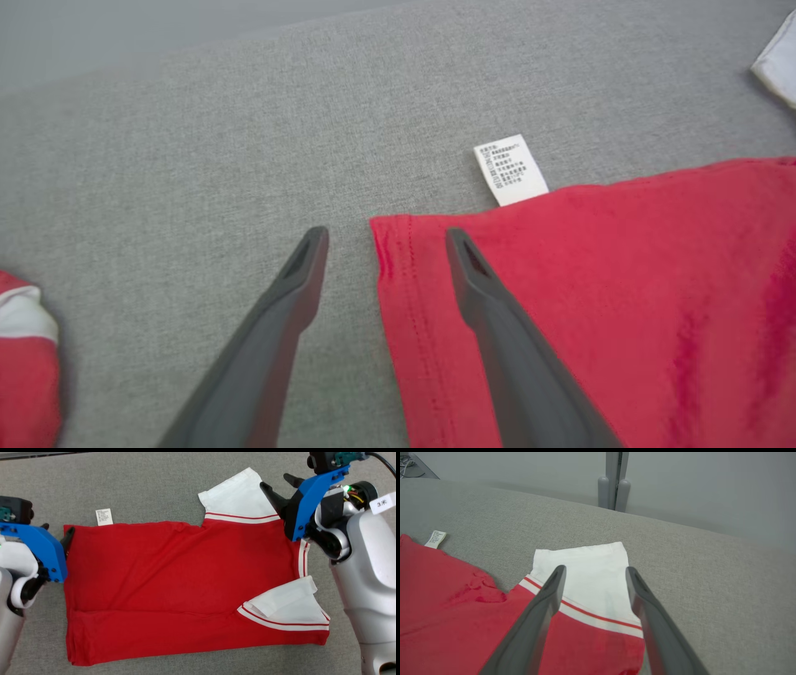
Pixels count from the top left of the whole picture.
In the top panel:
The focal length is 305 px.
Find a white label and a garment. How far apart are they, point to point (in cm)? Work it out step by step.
White label: at (511, 169), depth ≈ 14.6 cm
Garment: at (621, 300), depth ≈ 13.0 cm
Gap across the image ≈ 7.3 cm
Depth gap = 14.6 - 13.0 = 1.6 cm
Straight-line distance = sqrt(gap across the image^2 + depth gap^2) = sqrt(7.3^2 + 1.6^2) = 7.5 cm
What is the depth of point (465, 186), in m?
0.146
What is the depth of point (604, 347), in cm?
12.4
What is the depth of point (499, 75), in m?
0.170
